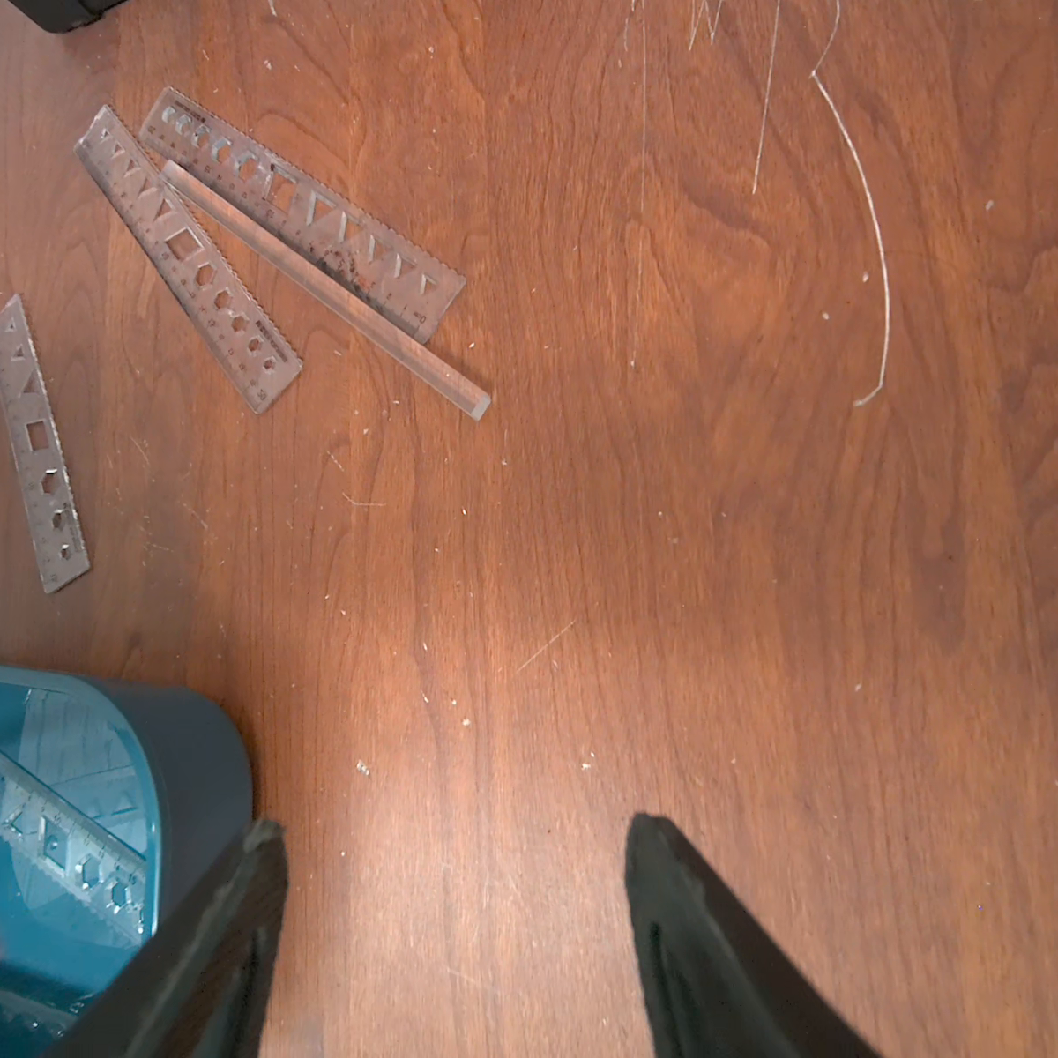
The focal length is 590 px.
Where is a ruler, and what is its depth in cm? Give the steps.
Location: (339, 236)
Opposite edges: (280, 239), (318, 182)
Apparent span = √((318 − 280)² + (239 − 182)²) = 69 px
Physical span ≈ 3.0 cm
Depth = focal length × physical span ÷ apparent span = 590 × 3.0 ÷ 69 = 25.7 cm
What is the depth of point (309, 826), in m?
0.24
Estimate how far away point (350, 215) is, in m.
0.26
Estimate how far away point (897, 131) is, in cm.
20.1
